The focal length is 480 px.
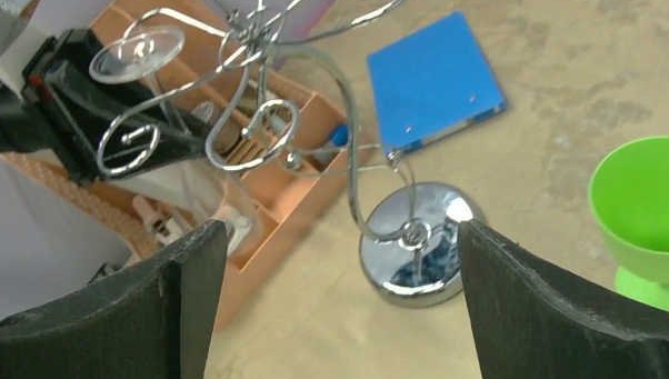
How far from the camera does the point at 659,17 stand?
1.767ft

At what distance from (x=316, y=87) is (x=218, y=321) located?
401 mm

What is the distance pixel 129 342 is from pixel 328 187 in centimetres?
55.9

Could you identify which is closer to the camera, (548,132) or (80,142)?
(80,142)

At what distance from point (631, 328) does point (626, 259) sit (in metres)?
0.283

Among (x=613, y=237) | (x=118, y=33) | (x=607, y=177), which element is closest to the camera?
(x=613, y=237)

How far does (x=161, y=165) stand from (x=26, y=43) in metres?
0.125

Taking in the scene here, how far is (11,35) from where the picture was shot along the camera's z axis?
294mm

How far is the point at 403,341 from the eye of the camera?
1.647 ft

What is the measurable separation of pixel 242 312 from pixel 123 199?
0.311 meters

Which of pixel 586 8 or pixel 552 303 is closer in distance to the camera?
pixel 552 303

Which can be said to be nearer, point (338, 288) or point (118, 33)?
point (338, 288)

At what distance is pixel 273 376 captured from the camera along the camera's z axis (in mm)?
561

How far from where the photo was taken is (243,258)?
0.628m

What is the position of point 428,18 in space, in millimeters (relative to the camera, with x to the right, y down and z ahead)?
(147, -268, 746)

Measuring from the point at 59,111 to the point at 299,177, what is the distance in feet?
1.206

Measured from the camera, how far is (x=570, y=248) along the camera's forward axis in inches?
18.19

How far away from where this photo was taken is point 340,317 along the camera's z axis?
1.820ft

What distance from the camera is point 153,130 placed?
36.8 cm

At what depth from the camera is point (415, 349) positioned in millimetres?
492

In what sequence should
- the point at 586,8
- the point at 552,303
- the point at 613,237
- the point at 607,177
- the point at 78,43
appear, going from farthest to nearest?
the point at 586,8, the point at 78,43, the point at 607,177, the point at 613,237, the point at 552,303

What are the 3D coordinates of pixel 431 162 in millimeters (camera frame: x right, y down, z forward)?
(121, -33, 600)

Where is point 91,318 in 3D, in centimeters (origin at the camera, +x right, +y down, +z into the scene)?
(-3.8, 2.0, 7.6)
